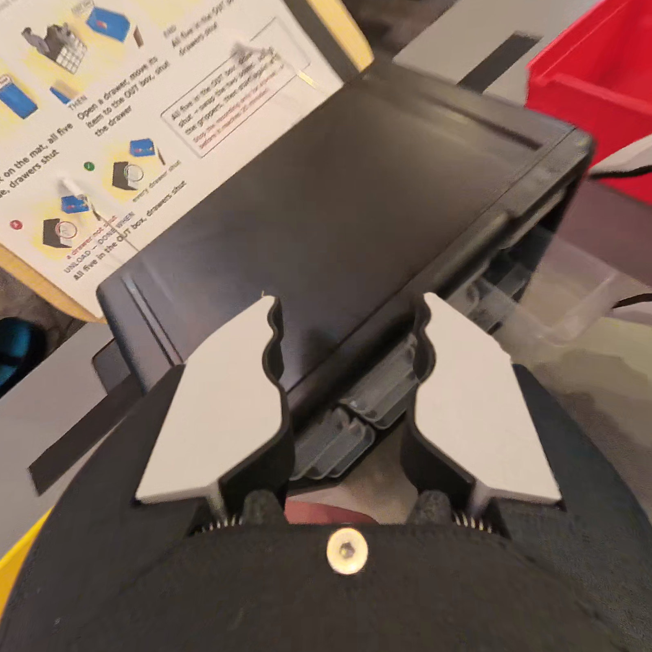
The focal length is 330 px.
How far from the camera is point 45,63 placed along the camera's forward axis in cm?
23.8

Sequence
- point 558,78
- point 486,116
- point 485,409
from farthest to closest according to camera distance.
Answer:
point 558,78 → point 486,116 → point 485,409

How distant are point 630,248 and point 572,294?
212mm

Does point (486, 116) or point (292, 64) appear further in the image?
point (292, 64)

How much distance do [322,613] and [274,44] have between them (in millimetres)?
356

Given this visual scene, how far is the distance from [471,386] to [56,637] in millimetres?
84

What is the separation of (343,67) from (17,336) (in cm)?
184.2

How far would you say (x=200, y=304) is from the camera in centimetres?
18.6

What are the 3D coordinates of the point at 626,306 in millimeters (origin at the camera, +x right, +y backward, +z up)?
(175, -178, 11)

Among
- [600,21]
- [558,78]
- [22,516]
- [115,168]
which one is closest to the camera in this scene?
[115,168]

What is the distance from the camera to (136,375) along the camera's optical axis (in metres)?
0.182

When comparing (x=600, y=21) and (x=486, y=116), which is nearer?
(x=486, y=116)

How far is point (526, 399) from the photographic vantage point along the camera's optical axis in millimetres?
76

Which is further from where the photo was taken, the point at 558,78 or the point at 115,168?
the point at 558,78

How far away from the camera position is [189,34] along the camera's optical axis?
0.257 m

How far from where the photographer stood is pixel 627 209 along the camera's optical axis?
0.342 metres

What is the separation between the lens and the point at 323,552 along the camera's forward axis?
5.0 cm

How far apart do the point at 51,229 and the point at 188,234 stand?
4.70 inches

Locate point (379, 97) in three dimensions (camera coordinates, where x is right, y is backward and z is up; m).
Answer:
(0.036, -0.210, 0.149)

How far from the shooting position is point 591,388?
0.290 meters

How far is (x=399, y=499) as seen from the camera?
1.007 ft

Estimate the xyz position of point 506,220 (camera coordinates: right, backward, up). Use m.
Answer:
(0.087, -0.151, 0.051)

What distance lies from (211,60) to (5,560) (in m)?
0.435
